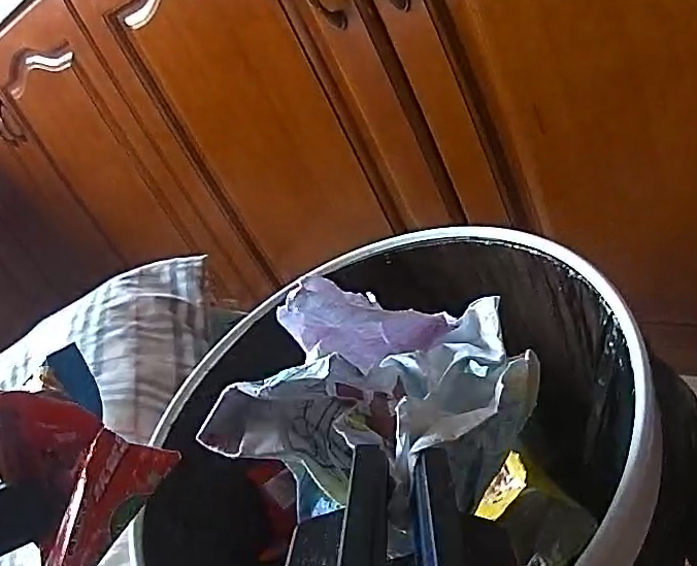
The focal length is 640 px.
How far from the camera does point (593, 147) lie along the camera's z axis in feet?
1.79

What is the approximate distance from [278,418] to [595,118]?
1.606ft

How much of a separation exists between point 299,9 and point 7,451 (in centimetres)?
55.5

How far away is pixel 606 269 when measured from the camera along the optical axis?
643mm

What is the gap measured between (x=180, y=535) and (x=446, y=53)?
18.76 inches

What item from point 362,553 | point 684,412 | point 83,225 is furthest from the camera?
point 83,225

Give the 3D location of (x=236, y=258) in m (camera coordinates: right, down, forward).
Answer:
(-0.182, -0.040, 1.024)

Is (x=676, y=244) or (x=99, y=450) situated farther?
(x=676, y=244)

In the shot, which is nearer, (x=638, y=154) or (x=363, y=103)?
(x=638, y=154)

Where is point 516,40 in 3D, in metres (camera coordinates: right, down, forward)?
(0.144, -0.213, 0.515)

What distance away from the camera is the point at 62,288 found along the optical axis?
161.0 cm

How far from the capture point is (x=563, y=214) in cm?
62.3

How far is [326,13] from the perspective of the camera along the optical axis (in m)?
0.58

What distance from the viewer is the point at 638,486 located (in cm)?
14.8

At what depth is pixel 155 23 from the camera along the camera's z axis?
0.73 m

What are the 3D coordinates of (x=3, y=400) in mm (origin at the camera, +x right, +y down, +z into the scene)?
(-97, 32, 157)

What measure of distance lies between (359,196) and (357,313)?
62.9 cm

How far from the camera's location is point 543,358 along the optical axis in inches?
11.07

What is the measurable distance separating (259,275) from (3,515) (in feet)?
2.89

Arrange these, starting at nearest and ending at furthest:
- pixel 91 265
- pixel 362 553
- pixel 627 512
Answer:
pixel 362 553
pixel 627 512
pixel 91 265

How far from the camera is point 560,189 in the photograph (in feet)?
1.98

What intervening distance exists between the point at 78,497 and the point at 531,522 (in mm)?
153

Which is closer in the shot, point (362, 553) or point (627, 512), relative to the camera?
point (362, 553)
